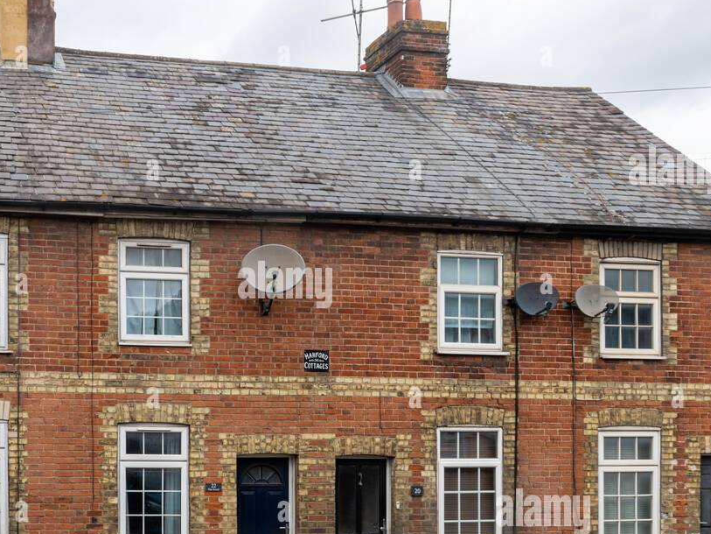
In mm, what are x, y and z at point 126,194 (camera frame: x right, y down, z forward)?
(-3240, -1023, 17161)

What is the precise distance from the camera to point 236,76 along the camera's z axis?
21648mm

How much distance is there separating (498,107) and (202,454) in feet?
30.3

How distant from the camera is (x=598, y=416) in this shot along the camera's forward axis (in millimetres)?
19003

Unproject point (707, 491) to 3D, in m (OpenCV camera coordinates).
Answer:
(5.63, 3.60, 19.74)

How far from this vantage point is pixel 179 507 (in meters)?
17.0

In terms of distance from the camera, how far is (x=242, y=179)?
18.2 meters

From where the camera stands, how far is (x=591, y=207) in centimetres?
1963

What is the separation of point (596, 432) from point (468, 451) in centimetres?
211

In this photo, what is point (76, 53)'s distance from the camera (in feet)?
68.6

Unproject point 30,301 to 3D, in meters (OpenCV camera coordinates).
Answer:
(-4.51, 0.47, 16.67)

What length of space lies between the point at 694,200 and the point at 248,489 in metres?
8.90

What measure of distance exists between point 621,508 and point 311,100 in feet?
28.1

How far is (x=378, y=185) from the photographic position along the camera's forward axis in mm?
18868

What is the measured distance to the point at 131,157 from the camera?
1812 centimetres

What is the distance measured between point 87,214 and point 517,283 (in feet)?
21.6

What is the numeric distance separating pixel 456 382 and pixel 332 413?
2007 mm

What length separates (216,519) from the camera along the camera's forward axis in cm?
1711
